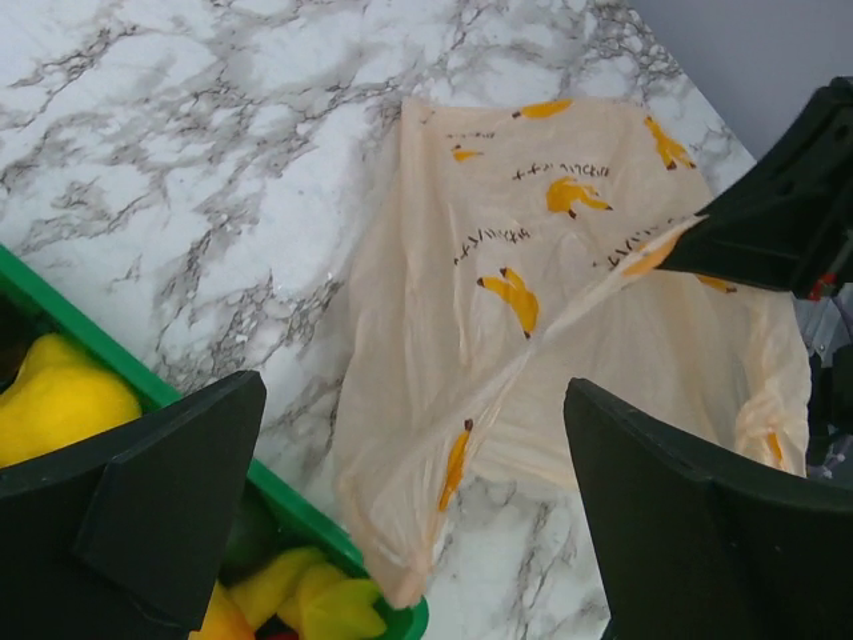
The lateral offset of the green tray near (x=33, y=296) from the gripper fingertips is 21.4 centimeters left.
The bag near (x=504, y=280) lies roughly 18.1 centimeters from the fingertips.
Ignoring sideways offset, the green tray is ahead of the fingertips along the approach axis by 11.6 centimeters.
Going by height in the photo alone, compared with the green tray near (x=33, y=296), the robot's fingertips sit lower.
